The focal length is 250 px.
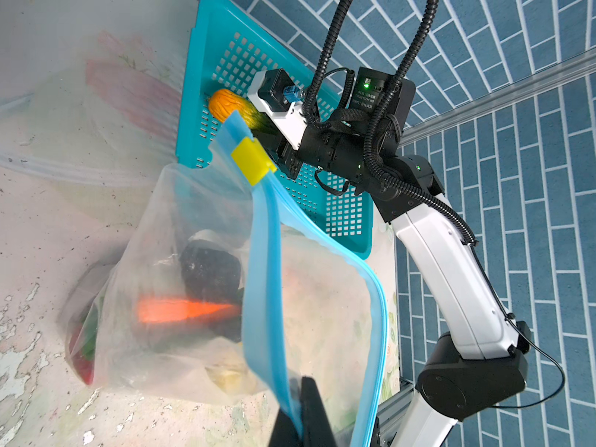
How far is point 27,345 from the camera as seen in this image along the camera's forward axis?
24.1 cm

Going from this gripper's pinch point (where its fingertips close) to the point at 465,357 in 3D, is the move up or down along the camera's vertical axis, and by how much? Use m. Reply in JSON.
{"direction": "down", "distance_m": 0.096}

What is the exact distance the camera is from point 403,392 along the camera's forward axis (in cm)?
69.9

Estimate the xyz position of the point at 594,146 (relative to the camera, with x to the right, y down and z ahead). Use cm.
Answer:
(62.1, -14.9, 53.6)

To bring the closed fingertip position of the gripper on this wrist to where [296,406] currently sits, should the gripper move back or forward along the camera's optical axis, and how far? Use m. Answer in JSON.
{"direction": "back", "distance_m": 0.017}

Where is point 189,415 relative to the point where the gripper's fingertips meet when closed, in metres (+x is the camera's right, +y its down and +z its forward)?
(-0.148, 0.186, 0.235)

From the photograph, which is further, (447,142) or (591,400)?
(447,142)

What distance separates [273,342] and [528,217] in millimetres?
764

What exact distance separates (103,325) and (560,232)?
2.772 ft

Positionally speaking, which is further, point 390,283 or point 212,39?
point 390,283

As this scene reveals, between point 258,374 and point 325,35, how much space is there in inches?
22.79

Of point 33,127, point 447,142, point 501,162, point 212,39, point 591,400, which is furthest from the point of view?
point 447,142

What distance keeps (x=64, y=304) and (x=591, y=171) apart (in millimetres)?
926

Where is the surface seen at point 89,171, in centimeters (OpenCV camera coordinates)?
(-24.0, -5.5, 29.6)

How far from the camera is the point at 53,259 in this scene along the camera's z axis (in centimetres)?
26.4

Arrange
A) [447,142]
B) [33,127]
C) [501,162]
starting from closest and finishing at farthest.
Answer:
[33,127] → [501,162] → [447,142]

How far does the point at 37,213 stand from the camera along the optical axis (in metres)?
0.26

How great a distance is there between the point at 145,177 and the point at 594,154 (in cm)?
84.7

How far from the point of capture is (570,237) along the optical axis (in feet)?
1.77

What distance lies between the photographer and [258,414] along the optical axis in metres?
0.39

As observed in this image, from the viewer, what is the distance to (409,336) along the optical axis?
75.9cm

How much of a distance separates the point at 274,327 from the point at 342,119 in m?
0.29

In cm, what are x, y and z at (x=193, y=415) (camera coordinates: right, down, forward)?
(-14.4, 24.7, 32.7)

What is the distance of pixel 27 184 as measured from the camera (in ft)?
0.86

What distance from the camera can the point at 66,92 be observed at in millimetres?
295

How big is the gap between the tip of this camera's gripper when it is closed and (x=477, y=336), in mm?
294

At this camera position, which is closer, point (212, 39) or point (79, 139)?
point (79, 139)
